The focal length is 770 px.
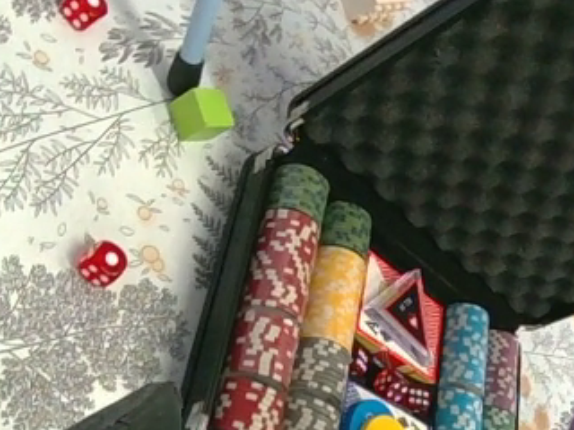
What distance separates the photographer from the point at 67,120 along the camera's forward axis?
1.441ft

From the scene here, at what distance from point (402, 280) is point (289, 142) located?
130 mm

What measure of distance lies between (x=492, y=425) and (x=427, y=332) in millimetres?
81

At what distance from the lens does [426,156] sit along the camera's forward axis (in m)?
0.46

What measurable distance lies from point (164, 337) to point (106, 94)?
0.470ft

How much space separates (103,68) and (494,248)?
0.27 metres

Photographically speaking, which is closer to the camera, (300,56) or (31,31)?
(31,31)

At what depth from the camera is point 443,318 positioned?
0.55 metres

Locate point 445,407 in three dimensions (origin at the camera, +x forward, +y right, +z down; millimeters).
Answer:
(506, 108, 131)

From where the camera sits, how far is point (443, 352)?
53.3 centimetres

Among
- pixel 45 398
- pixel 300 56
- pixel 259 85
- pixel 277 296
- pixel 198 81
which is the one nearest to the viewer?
pixel 45 398

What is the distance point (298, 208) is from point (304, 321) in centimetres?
6.6

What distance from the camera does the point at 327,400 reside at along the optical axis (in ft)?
1.39

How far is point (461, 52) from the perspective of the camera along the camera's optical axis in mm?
409

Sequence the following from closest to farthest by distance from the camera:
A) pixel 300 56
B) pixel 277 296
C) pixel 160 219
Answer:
pixel 277 296 < pixel 160 219 < pixel 300 56

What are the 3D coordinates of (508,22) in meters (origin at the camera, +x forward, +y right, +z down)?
(0.393, 0.113, -0.097)

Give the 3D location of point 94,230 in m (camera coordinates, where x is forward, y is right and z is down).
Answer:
(0.427, -0.101, 0.009)

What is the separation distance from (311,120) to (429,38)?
0.09m

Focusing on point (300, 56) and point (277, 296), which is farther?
point (300, 56)

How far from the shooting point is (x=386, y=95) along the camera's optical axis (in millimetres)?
435

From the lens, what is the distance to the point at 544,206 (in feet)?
1.58

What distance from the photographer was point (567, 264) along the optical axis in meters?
0.52

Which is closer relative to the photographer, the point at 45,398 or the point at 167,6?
the point at 45,398
